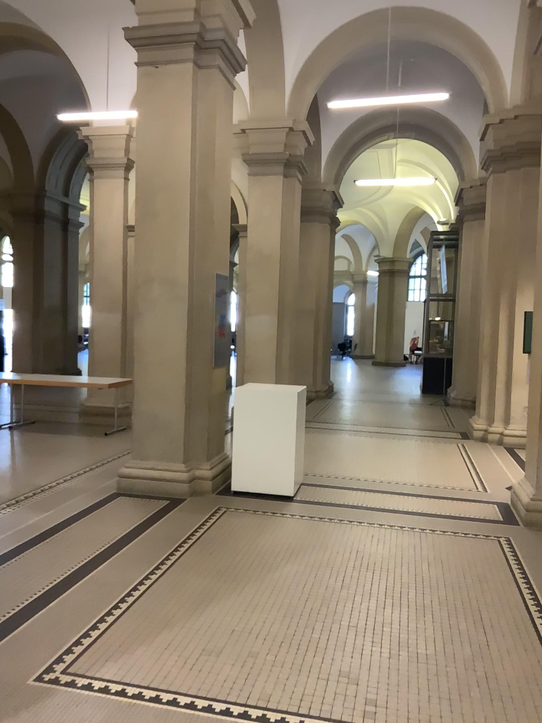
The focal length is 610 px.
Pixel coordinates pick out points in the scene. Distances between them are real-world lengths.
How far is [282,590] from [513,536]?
2.06 metres

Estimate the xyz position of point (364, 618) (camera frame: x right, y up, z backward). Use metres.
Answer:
(0.51, -1.43, -3.27)

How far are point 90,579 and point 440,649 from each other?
2039 mm

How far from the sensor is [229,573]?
12.6 feet

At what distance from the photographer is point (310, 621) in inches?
127

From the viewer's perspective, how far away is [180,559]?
4027 millimetres

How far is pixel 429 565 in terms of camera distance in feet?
13.3

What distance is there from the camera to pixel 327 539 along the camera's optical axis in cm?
448

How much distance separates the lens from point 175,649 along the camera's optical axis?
2.91 m

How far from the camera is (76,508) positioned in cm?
496

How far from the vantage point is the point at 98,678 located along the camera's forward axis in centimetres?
266

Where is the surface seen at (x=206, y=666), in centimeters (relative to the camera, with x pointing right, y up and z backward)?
(-29, -143, -277)

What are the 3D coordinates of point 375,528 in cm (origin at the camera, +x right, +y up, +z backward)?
(83, -137, -476)

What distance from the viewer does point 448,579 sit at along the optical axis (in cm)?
382
